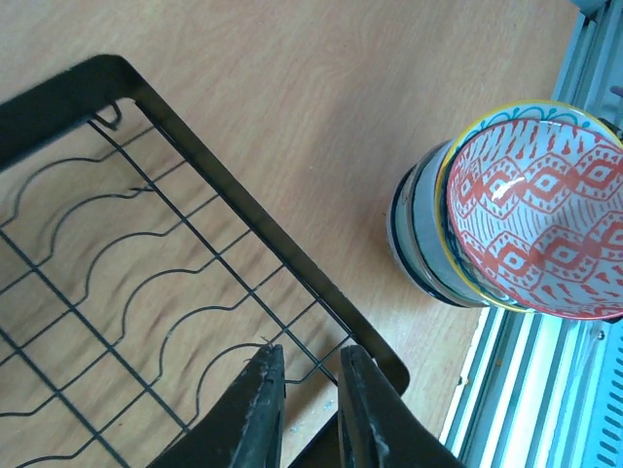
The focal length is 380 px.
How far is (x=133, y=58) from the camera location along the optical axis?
0.314 meters

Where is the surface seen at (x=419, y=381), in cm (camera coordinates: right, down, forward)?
(9.0, 12.3, 30.9)

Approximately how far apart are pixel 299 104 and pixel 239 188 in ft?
0.434

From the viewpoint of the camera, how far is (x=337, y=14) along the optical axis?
1.228ft

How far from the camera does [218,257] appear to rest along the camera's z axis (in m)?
0.292

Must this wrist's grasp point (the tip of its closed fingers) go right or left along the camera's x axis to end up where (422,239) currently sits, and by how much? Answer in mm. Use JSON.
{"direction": "right", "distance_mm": 71}

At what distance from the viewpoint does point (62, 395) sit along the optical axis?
248 mm

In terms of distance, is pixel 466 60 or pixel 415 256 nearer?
pixel 415 256

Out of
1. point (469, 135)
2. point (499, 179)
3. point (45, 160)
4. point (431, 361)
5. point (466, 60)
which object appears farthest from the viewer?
point (466, 60)

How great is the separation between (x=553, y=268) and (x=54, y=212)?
0.339 metres

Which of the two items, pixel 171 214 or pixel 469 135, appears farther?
pixel 171 214

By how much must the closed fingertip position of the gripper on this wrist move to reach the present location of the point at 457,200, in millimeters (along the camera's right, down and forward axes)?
(87, -52, 129)

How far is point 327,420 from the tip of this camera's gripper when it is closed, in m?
0.218

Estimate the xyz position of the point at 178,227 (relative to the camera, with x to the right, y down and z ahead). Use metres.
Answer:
(-0.100, -0.003, 0.292)

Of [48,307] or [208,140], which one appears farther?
[208,140]

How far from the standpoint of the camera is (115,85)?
0.260 m

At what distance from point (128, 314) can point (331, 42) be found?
0.981 feet

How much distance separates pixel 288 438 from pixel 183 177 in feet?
0.696

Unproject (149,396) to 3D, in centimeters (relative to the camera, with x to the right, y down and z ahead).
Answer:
(-11.0, 11.4, 26.2)

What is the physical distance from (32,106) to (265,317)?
206 millimetres

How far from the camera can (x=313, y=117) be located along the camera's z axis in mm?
342

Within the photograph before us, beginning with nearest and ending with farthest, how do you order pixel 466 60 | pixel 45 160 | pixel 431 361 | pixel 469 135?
pixel 469 135 → pixel 45 160 → pixel 431 361 → pixel 466 60

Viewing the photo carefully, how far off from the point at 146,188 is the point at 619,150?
0.312 metres

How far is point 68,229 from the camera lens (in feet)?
0.895

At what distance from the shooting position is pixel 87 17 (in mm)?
313

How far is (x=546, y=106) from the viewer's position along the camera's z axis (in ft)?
0.715

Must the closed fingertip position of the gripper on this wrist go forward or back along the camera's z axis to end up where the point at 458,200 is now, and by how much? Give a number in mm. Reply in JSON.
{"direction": "forward", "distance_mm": 139}
